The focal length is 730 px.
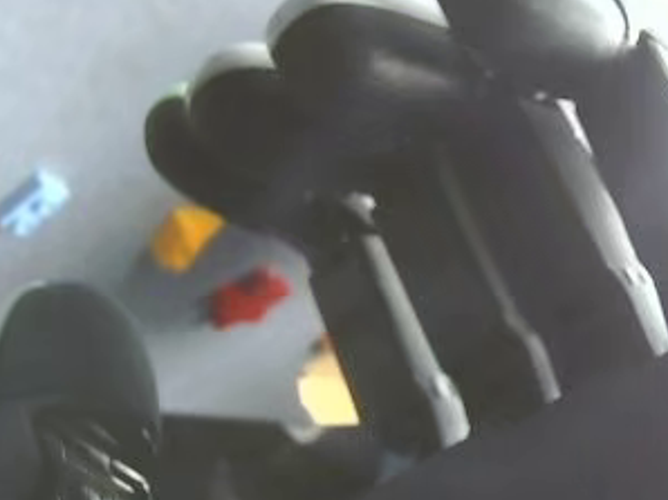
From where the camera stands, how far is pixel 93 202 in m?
0.401

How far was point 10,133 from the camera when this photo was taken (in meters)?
0.344

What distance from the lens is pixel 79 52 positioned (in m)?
0.327

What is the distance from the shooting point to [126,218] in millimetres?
424

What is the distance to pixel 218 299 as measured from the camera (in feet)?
1.752

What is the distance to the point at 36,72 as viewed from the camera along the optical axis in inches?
12.88

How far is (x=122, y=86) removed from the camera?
0.352 meters

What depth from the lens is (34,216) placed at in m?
0.388
